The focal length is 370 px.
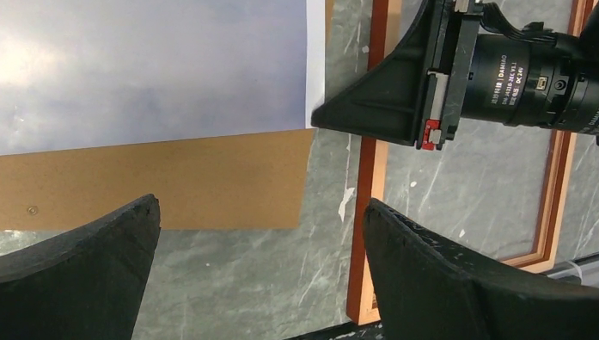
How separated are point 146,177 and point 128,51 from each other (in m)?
0.080

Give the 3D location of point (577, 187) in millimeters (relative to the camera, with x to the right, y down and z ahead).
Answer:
(402, 24, 560)

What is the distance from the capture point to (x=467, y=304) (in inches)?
2.78

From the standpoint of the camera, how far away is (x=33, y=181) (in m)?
0.205

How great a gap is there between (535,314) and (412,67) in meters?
0.228

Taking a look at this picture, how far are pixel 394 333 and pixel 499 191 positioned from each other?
1.327 feet

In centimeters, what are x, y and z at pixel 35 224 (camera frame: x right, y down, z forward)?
(-15.8, 3.3, 21.1)

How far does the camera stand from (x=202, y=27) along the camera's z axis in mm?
238

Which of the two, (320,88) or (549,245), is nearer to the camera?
(320,88)

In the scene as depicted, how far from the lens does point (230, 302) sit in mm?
295

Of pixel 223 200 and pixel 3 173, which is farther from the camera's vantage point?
pixel 223 200

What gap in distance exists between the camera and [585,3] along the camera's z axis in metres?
0.471

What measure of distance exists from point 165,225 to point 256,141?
88 millimetres

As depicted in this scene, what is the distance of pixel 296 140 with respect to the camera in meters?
0.293

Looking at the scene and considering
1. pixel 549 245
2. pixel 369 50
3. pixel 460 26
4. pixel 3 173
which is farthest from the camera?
pixel 549 245

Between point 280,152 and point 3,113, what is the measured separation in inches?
6.98

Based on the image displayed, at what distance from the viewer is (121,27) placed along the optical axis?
213mm

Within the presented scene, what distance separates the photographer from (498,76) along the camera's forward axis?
23.1 centimetres

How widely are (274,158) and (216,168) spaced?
0.155 feet

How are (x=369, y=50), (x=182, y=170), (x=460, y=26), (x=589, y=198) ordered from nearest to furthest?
(x=460, y=26)
(x=182, y=170)
(x=369, y=50)
(x=589, y=198)

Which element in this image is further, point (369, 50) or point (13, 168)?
point (369, 50)

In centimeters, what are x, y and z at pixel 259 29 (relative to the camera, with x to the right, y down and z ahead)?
(-2.9, -9.9, 25.9)

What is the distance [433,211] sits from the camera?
40.1cm
